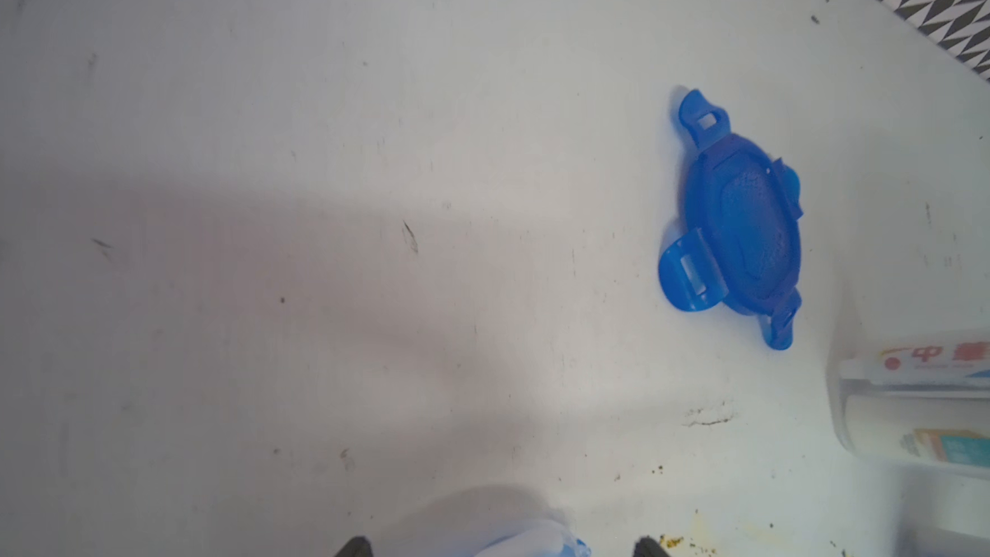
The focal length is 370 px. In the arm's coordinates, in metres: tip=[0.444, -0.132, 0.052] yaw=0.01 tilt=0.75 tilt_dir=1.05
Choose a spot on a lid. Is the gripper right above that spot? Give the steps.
Lid: at (734, 260)
Going straight down, the gripper lands at: (443, 513)
Gap right in the picture ≈ 0.140 m
Gap up in the picture ≈ 0.097 m
Picture right, in the arm's axes = (cos(yaw), sin(yaw)) = (cos(0.01), sin(0.01)) = (1.000, 0.010)
Picture up, in the arm's axes = (-sin(yaw), cos(yaw)) = (-0.010, 1.000)
Move = gap right × picture right + gap up × picture up = 0.140 × (1.000, 0.010) + 0.097 × (-0.010, 1.000) = (0.139, 0.098) m
Target = tip + move = (0.444, -0.132) + (0.139, 0.098) = (0.583, -0.034) m
Length of the move = √(0.139² + 0.098²) = 0.170 m
Lined up (within 0.02 m)? 0.170 ≥ 0.02, so no
